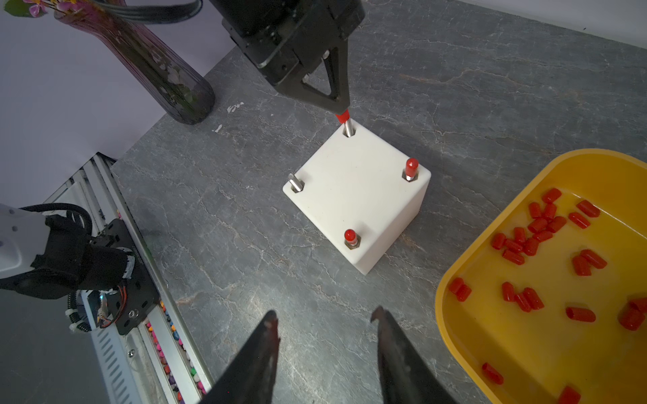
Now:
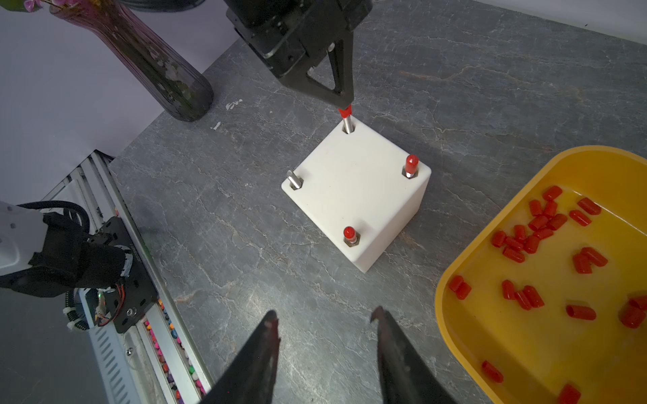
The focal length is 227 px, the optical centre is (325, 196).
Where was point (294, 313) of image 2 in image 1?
[294, 315]
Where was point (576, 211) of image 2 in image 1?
[575, 213]
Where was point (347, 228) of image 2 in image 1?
[347, 231]
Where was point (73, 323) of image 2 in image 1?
[75, 325]
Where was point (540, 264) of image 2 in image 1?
[540, 266]
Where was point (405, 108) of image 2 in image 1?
[405, 111]
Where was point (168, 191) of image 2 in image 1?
[170, 193]
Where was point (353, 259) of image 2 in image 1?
[353, 261]
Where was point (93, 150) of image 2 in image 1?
[95, 153]
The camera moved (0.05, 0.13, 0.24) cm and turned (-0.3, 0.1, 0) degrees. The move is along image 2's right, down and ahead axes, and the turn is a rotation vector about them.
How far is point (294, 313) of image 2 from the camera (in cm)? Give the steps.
Same point in image 1: (294, 315)
Lens distortion: small, but non-square pixels can throw off triangulation
Estimated depth ≈ 29.6 cm
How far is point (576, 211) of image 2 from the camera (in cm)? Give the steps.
Same point in image 1: (575, 213)
Lens distortion: small
Without the rotation = (575, 213) rotated by (0.3, -0.1, 0) degrees = (574, 212)
Disparity in x = 574 − 576 = -2 px, too small to triangulate
Estimated depth ≈ 25.5 cm
